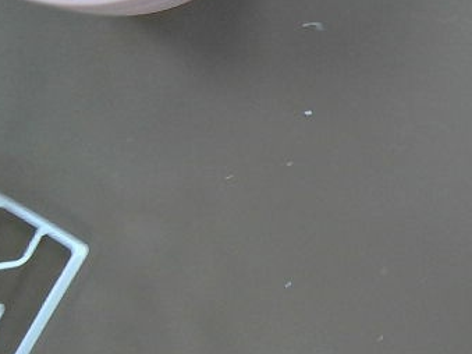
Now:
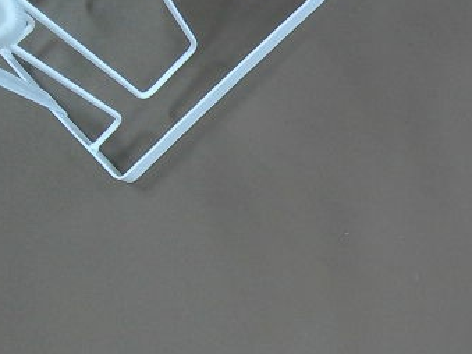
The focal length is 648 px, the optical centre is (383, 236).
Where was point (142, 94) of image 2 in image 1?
out of view
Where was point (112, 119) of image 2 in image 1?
out of view
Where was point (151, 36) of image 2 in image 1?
out of view
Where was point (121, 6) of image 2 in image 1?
out of view
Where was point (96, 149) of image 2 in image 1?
out of view
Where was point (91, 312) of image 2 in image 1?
out of view
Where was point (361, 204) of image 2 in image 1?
out of view
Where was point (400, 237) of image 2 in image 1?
out of view
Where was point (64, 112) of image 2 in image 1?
out of view
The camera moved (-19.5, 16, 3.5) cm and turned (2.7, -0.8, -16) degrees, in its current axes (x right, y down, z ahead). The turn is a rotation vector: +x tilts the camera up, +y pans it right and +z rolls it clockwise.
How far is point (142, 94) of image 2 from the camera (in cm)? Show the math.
Match in image 1: out of view, so can't triangulate
Depth: about 36.6 cm
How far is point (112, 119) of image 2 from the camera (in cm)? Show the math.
Match in image 1: out of view, so can't triangulate
Depth: about 37.7 cm
